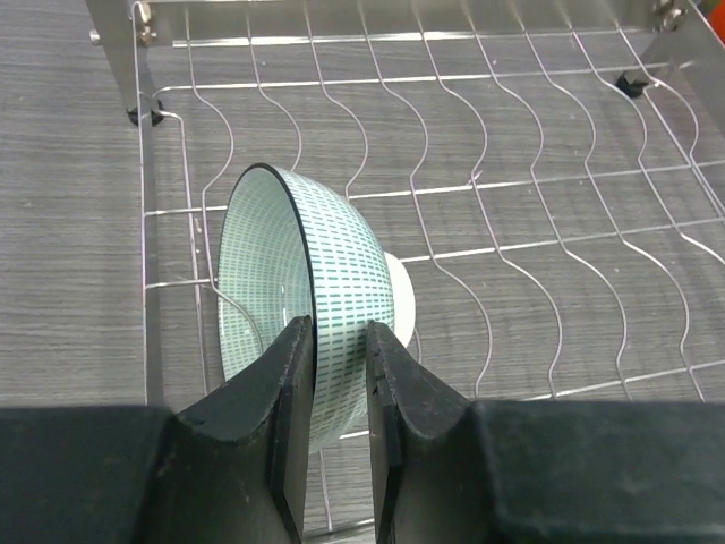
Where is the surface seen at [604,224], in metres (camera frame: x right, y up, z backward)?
(0.168, 0.033, -0.345)

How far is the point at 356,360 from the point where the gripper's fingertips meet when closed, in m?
0.01

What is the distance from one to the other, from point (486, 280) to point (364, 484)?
0.14 m

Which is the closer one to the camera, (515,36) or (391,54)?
(391,54)

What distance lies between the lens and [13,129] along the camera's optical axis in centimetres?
30.4

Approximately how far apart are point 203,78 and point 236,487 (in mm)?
352

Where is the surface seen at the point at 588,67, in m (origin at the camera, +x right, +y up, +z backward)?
(0.189, 0.171, -0.414)

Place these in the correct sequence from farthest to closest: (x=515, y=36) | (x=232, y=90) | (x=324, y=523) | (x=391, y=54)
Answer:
(x=515, y=36)
(x=391, y=54)
(x=232, y=90)
(x=324, y=523)

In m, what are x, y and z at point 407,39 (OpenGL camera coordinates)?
(0.036, 0.188, -0.397)

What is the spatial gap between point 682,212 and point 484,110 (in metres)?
0.16

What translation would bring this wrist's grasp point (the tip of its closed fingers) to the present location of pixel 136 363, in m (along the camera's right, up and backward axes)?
(-0.114, -0.030, -0.107)

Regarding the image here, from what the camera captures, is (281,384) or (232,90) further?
(232,90)

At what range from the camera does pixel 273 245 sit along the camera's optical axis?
0.21m

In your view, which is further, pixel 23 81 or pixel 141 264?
pixel 23 81

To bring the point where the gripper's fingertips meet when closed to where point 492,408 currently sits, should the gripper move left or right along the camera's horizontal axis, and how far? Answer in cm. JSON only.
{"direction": "right", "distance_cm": 1.7}

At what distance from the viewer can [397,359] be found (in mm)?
107

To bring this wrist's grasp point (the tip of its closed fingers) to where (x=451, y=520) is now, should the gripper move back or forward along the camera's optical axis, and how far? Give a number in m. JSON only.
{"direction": "back", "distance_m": 0.102}

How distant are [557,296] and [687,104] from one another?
233 mm

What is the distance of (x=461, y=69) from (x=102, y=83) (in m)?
0.27

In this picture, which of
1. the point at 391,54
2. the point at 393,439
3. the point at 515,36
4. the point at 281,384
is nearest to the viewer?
the point at 393,439

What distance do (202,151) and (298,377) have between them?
261mm

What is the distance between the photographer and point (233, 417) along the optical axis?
7.3 centimetres

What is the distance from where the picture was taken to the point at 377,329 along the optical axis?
130 mm

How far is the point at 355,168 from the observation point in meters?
0.33

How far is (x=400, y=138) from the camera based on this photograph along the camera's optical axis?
35.0cm

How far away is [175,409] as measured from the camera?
9.80 inches

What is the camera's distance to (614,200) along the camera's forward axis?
0.36 meters
